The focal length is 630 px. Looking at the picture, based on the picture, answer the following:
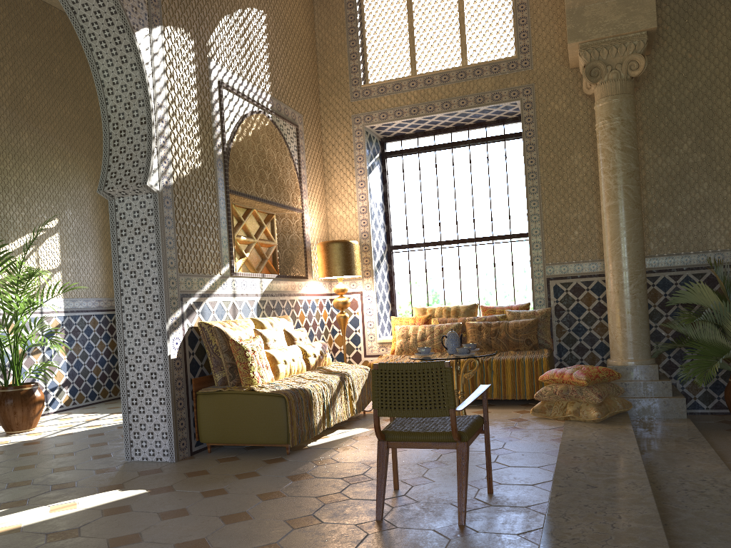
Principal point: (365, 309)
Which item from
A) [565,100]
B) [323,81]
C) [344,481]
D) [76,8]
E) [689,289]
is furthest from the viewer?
[323,81]

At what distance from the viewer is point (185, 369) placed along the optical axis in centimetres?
754

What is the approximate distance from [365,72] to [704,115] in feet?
19.1

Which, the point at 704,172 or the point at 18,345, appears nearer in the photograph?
the point at 704,172

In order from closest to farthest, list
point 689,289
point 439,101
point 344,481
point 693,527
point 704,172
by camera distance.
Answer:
point 693,527
point 344,481
point 689,289
point 704,172
point 439,101

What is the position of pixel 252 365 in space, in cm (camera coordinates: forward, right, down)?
(755, -135, 67)

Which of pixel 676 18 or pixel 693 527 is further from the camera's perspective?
pixel 676 18

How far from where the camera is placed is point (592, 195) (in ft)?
33.9

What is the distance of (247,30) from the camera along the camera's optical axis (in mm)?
9461

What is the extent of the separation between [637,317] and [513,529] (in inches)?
230

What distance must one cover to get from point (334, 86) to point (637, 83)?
5.25 m

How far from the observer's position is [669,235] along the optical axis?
32.7ft

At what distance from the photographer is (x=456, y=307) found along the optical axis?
1095 cm

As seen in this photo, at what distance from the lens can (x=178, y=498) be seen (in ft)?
19.0

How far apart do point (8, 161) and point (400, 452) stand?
9.10 metres

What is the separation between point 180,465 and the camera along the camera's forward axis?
7.08 m

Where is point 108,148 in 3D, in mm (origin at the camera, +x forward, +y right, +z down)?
(7367, -3000, -1872)

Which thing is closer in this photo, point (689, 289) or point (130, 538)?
point (130, 538)

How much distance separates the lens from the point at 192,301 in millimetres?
7753

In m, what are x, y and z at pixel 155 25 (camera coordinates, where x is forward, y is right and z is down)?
(7.39, -2.45, -3.32)

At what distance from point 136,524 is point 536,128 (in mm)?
8674

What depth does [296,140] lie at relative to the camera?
10864mm

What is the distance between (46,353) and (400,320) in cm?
668
